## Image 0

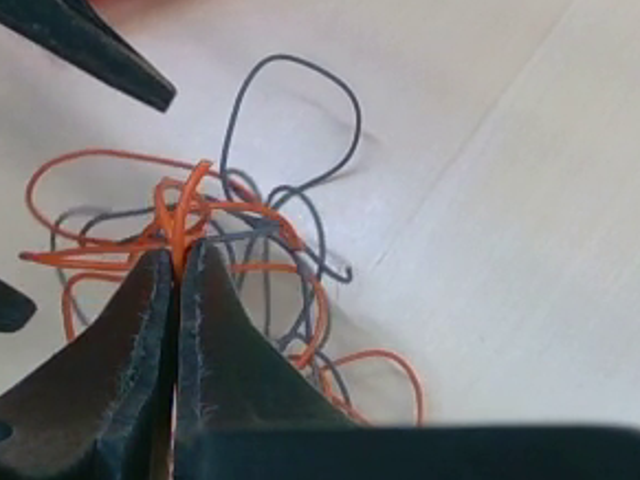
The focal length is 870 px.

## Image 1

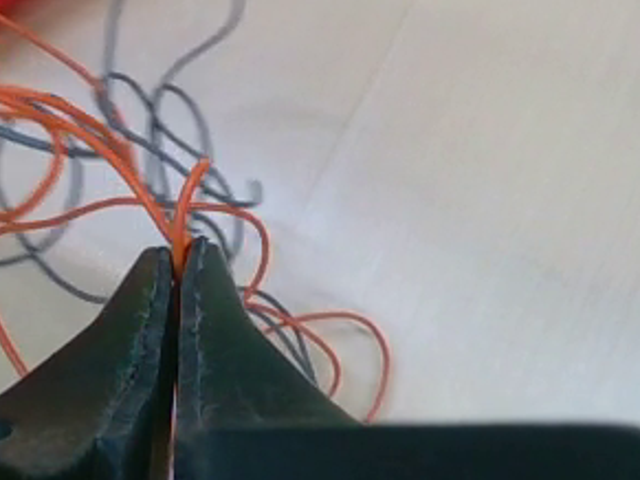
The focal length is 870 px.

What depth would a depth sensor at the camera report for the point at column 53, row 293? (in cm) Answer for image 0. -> 34.5
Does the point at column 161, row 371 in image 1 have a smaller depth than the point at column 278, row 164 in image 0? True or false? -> True
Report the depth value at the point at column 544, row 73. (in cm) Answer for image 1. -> 32.6
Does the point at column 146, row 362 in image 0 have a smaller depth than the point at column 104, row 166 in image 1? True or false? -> True
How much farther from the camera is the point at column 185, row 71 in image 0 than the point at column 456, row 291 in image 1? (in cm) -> 4.8
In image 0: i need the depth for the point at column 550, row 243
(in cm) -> 32.5
